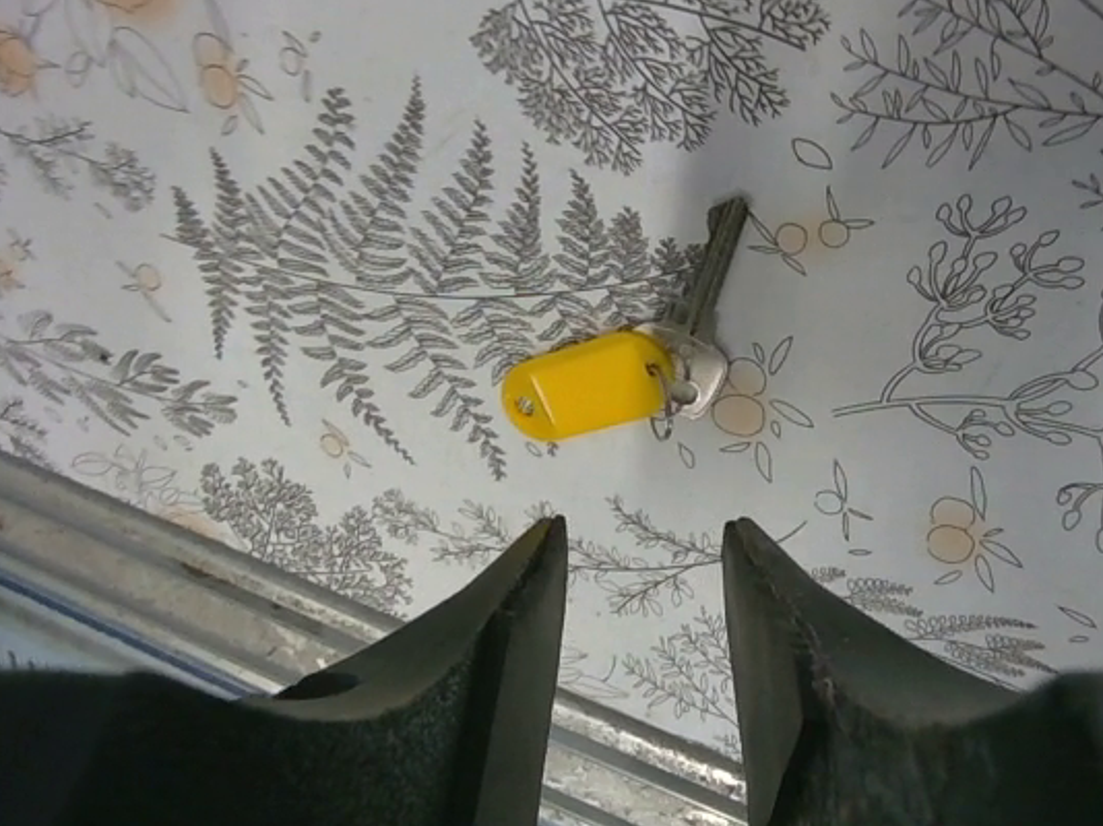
The scene depth at the yellow key is 19.7 centimetres.
The real-world width of the yellow key is close to 2.1 centimetres.
